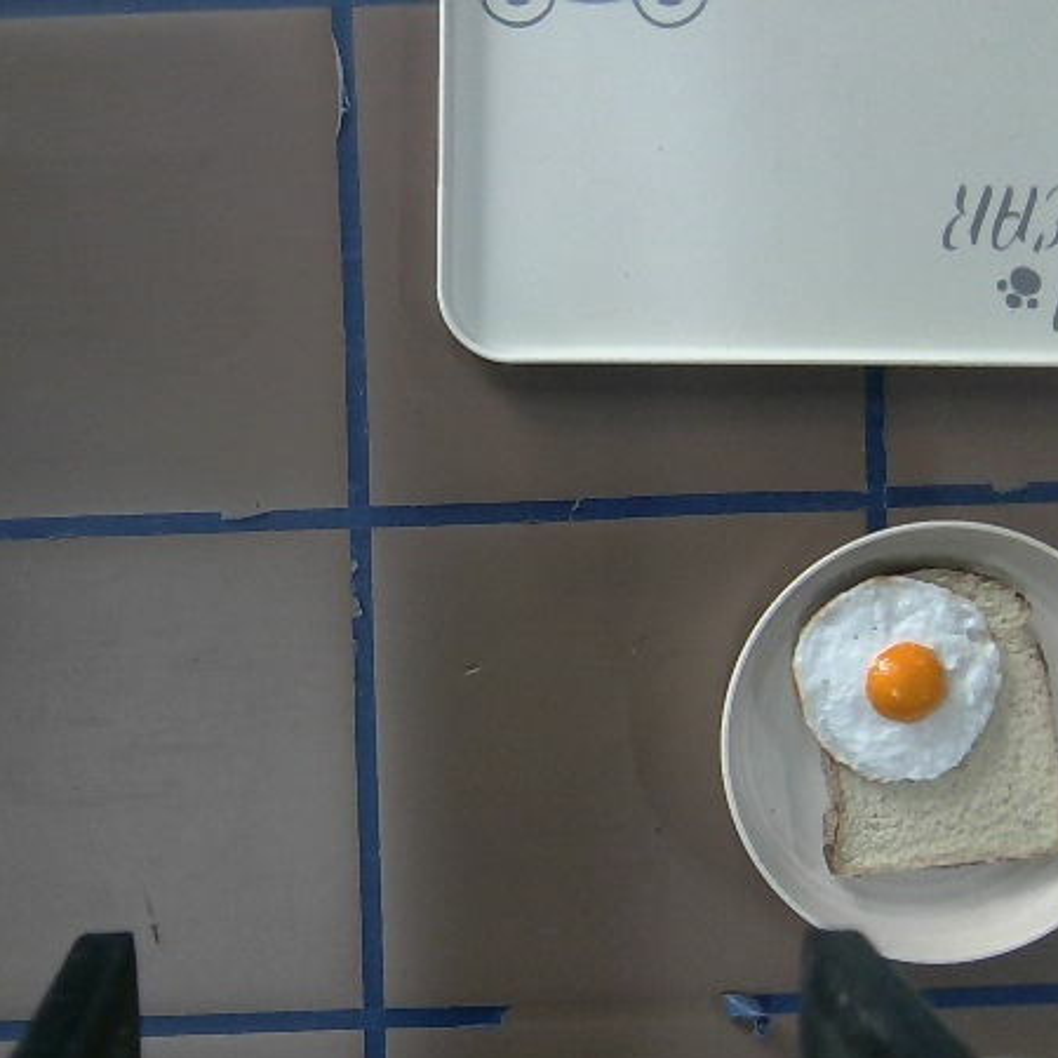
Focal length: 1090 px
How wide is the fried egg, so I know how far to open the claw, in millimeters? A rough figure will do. Just about 91 millimeters.
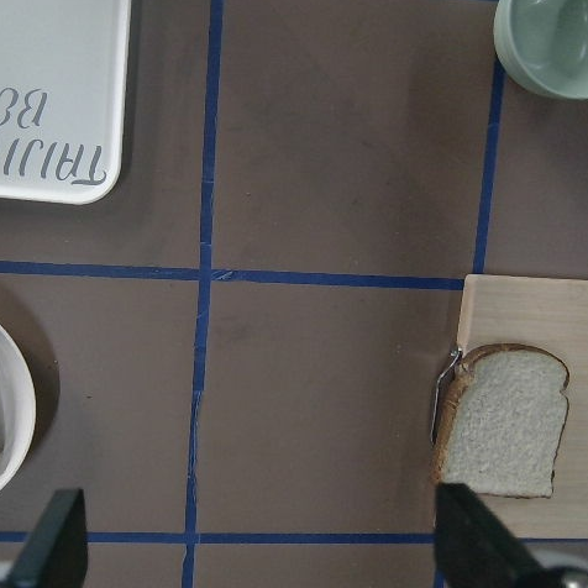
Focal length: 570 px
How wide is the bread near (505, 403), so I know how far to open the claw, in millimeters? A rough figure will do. Just about 108 millimeters.
